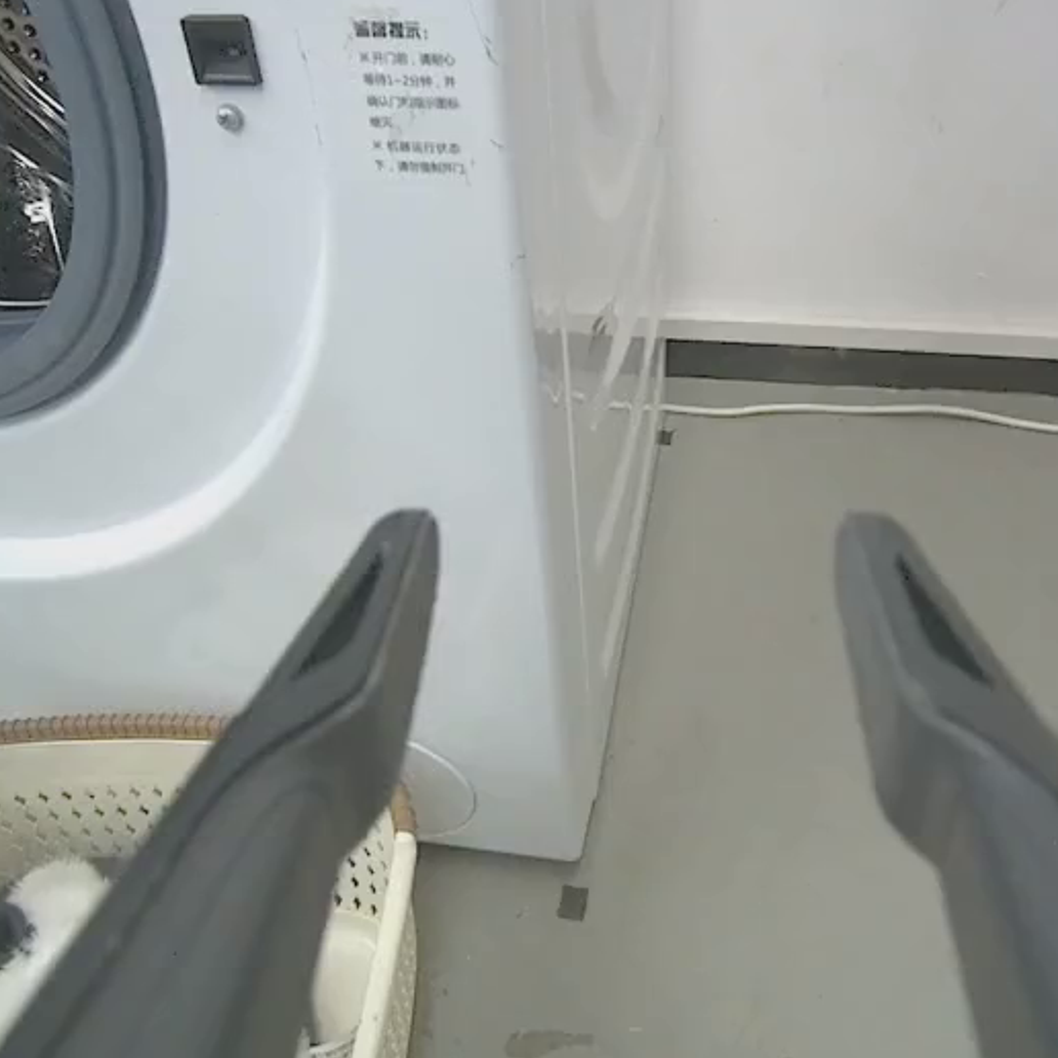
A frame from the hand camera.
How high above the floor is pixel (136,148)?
445 mm

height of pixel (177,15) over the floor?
488 mm

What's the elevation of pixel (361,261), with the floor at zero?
416 mm

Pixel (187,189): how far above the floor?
429 mm

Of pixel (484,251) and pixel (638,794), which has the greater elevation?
pixel (484,251)

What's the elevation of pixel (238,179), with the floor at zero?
434 mm

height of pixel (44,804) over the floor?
101 mm

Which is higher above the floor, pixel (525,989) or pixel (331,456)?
pixel (331,456)

